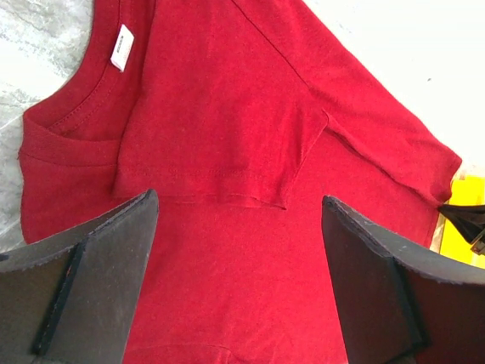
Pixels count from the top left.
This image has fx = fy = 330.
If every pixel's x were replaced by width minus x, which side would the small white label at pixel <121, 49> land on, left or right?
right

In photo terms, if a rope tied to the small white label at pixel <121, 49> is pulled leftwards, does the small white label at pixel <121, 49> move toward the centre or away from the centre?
away from the centre

